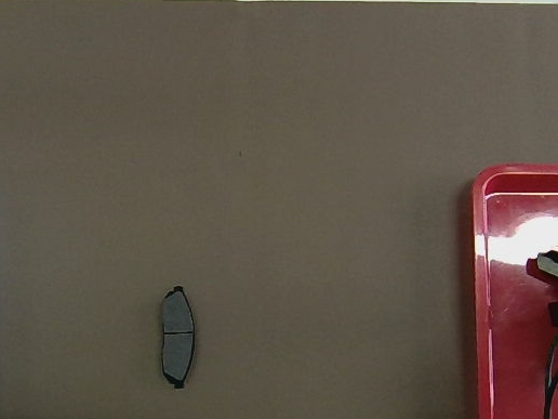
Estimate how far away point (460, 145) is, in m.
0.882
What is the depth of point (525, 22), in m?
0.895
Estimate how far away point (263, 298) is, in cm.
85.5
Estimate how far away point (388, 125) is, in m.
0.885
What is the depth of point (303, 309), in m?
0.856
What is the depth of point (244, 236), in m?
0.876
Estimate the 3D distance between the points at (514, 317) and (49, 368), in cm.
53.8
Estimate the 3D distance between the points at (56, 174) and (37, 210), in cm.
4.8
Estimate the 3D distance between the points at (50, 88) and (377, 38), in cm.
39.9
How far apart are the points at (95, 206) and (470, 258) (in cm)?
44.1
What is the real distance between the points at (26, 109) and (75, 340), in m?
0.284
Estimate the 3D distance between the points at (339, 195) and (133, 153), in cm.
25.0
